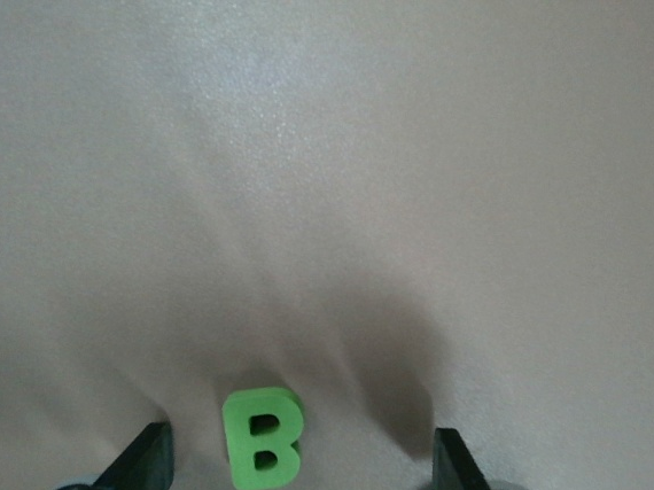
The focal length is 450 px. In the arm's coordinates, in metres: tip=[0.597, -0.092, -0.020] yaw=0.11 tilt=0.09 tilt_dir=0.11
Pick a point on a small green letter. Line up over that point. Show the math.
Small green letter: at (263, 418)
Where the gripper would land: (303, 448)
Gap right in the image ~ -0.014 m
Gap up in the image ~ 0.019 m
Image right, in the arm's axes = (cos(yaw), sin(yaw)) = (cos(0.11), sin(0.11)) = (0.994, 0.110)
Image up, in the arm's axes = (-sin(yaw), cos(yaw)) = (-0.110, 0.994)
Move = gap right * image right + gap up * image up = -0.014 * (0.994, 0.110) + 0.019 * (-0.110, 0.994) = (-0.016, 0.017) m
Goal = tip + move = (0.597, -0.092) + (-0.016, 0.017) = (0.581, -0.075) m
Distance to move = sqrt((-0.016)**2 + 0.017**2) = 0.023 m
Lined up to begin with (within 0.02 m)? 0.023 >= 0.02, so no
